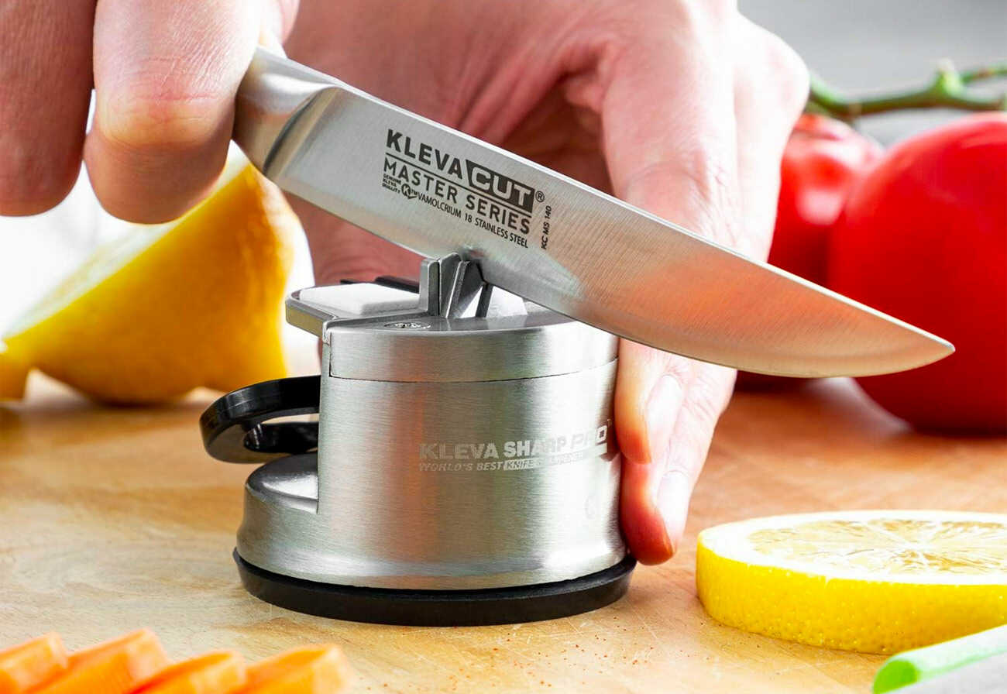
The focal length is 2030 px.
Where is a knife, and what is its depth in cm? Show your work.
Pixel: (551, 235)
Endpoints: (238, 109), (933, 361)
Size in the image = √((933 − 238)² + (361 − 109)²) = 739 px
True size ≈ 12.5 cm
Distance from the camera = focal length × true size / size in the image = 2030 × 12.5 / 739 = 34.3 cm
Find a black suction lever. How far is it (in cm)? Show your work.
Pixel: (252, 415)
Endpoints: (202, 440), (317, 403)
Size in the image = √((317 − 202)² + (440 − 403)²) = 121 px
True size ≈ 2.2 cm
Distance from the camera = focal length × true size / size in the image = 2030 × 2.2 / 121 = 36.9 cm
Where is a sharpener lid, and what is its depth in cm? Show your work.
Pixel: (441, 338)
Endpoints: (287, 316), (616, 349)
Size in the image = √((616 − 287)² + (349 − 316)²) = 331 px
True size ≈ 5.6 cm
Distance from the camera = focal length × true size / size in the image = 2030 × 5.6 / 331 = 34.3 cm
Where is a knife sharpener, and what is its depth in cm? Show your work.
Pixel: (433, 458)
Endpoints: (212, 455), (617, 458)
Size in the image = √((617 − 212)² + (458 − 455)²) = 405 px
True size ≈ 6.9 cm
Distance from the camera = focal length × true size / size in the image = 2030 × 6.9 / 405 = 34.6 cm
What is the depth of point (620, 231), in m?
0.335
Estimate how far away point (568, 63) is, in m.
0.459
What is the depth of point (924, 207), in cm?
51.0
